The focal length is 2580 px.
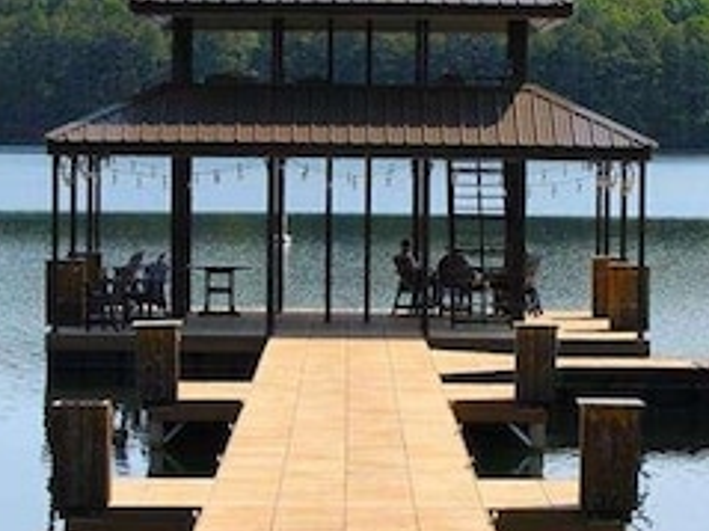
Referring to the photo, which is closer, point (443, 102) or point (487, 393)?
point (487, 393)

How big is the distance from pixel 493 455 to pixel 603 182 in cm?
670

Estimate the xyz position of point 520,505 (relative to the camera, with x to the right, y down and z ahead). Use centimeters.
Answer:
(120, 174, 1871)

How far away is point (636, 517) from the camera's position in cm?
2302

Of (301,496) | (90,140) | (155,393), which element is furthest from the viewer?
(90,140)

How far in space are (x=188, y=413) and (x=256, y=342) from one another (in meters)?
4.65

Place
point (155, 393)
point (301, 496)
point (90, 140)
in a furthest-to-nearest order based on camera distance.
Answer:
point (90, 140), point (155, 393), point (301, 496)

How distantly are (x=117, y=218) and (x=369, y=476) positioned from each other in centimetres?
4934

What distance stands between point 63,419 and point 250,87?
12944 millimetres

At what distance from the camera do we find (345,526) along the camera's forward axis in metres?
17.6

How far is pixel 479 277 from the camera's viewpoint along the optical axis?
31959 millimetres

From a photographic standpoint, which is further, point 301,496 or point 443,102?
point 443,102

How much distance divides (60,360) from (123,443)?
3.04 metres

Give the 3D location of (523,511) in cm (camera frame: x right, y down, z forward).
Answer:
(122, 177, 1858)

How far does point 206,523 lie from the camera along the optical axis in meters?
17.6

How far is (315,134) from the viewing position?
99.3 feet

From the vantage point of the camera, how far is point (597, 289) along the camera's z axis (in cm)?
3272

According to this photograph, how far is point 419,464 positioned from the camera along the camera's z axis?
20379mm

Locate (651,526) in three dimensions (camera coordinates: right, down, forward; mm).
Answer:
(2607, 2293, 22696)

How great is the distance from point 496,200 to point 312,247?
25.4 metres

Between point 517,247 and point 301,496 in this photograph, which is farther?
point 517,247

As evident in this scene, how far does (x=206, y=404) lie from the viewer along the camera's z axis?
25033 millimetres

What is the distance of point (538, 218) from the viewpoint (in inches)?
2879
